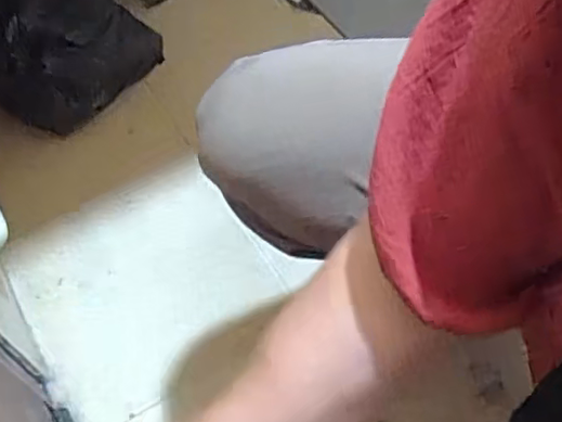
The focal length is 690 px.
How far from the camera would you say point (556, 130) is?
254 mm

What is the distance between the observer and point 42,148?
96.2 centimetres

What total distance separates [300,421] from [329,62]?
0.252 metres

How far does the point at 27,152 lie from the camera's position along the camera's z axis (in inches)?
37.87

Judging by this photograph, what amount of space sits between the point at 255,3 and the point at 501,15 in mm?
988

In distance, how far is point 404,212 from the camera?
0.319 meters

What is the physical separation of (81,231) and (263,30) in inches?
20.78

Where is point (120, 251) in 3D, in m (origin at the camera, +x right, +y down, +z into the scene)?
(-0.206, 0.051, 0.882)

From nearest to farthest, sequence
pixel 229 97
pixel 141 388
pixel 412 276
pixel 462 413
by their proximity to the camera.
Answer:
pixel 412 276 < pixel 229 97 < pixel 462 413 < pixel 141 388

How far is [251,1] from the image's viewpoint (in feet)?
3.902

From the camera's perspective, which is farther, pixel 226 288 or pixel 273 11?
pixel 273 11

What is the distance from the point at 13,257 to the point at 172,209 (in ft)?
0.695

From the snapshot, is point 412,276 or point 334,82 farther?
point 334,82

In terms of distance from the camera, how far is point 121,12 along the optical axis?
3.341 feet

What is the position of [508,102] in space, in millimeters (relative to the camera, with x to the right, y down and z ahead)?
(85, -41, 263)

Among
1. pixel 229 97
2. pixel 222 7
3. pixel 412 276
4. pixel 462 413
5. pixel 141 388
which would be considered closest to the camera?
pixel 412 276

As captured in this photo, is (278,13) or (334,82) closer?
(334,82)

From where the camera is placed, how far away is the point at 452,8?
29.9 cm

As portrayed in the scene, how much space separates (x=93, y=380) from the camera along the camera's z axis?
2.687ft

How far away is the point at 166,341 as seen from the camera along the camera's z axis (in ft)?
2.812

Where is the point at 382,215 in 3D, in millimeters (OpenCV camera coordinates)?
(47, 2, 323)

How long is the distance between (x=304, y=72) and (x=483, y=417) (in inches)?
16.57

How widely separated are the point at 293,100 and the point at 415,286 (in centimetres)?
20.8
